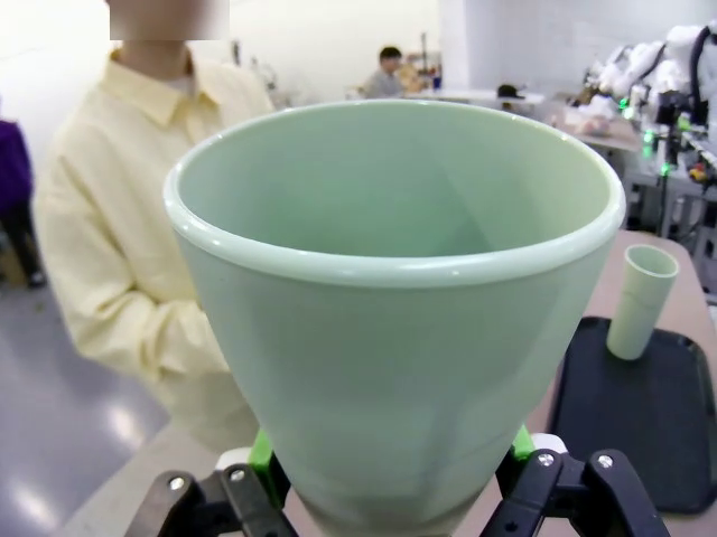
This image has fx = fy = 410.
[request] Find the distance between the cup at (392, 337) and the camera. Report lengths in cm.
[reply] 5.3
[request] Which object has the greater depth, pixel (583, 107) or pixel (129, 321)?
[reply] pixel (583, 107)
[request] distance pixel (276, 129) and the cup at (392, 337)
Report lengths in cm.
[reply] 7.1
[request] How far apart are pixel (129, 321) and pixel (384, 62) in real space, point to point, in cm?
[reply] 345.0
[request] What is the Euclidean distance between pixel (96, 242) and pixel (692, 200), in cm?
[reply] 297.2
